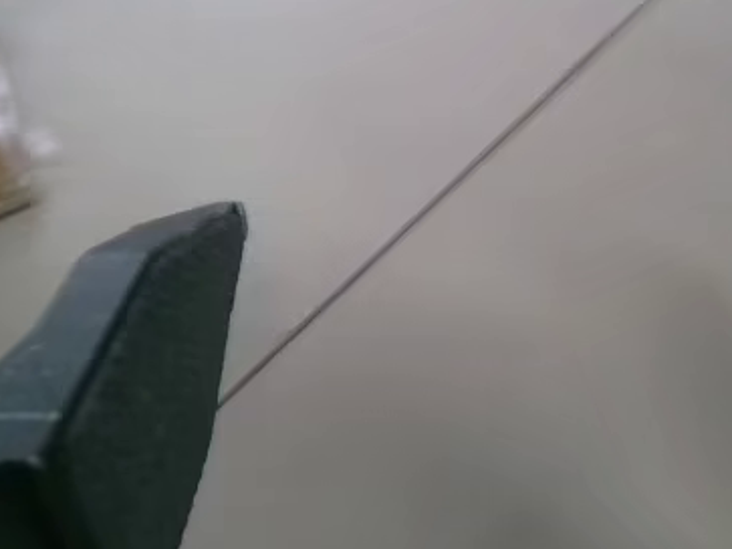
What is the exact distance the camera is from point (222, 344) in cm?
9.1

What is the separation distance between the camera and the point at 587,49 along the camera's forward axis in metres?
0.151

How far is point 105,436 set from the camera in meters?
0.064

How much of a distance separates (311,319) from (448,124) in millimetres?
47

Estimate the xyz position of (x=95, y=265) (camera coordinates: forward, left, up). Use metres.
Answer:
(0.077, 0.025, 0.001)

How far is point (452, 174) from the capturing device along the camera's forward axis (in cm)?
13.8

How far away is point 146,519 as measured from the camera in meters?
0.070

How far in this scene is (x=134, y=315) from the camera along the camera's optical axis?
6.9 cm

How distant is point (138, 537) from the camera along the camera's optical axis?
2.73 inches

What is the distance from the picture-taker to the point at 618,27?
0.504 feet

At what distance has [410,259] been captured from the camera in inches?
5.10

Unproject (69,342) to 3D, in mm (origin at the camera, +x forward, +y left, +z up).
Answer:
(66, 23, -5)

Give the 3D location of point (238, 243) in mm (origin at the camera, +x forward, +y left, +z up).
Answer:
(99, 15, 4)
